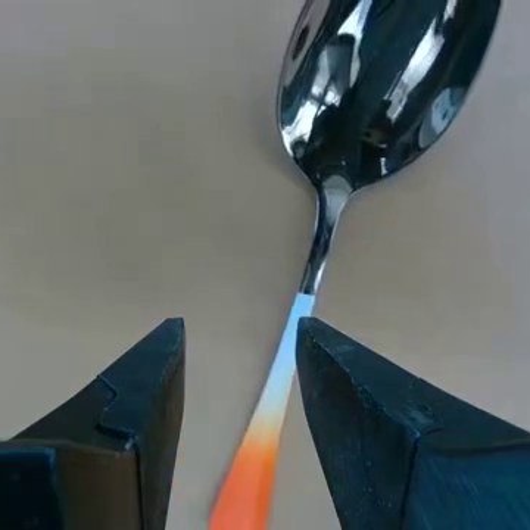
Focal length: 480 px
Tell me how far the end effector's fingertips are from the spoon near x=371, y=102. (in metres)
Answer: 0.057m
